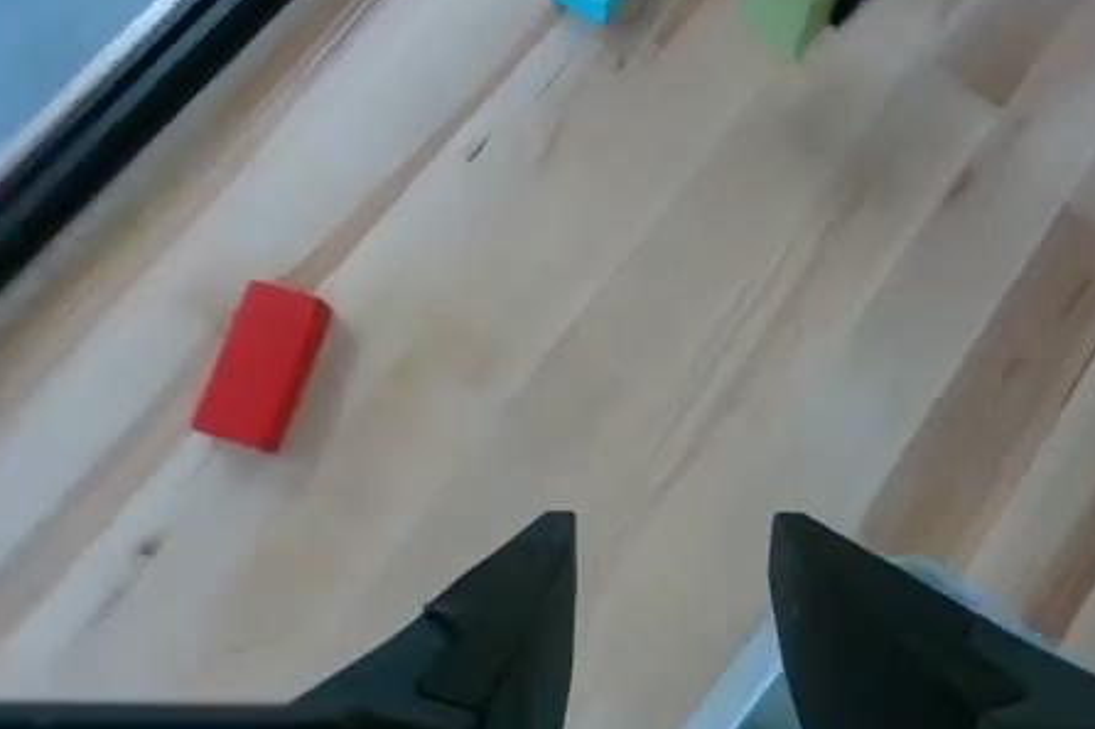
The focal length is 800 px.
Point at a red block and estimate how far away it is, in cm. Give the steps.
Location: (263, 366)
Edges: (231, 442), (294, 287)
Apparent size = sqrt((294 - 231)**2 + (442 - 287)**2) = 167 px
True size ~ 6.0 cm
Depth = focal length * true size / apparent size = 800 * 6.0 / 167 = 28.7 cm
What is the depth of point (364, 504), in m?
0.288
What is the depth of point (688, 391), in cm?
30.3
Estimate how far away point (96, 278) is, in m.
0.301
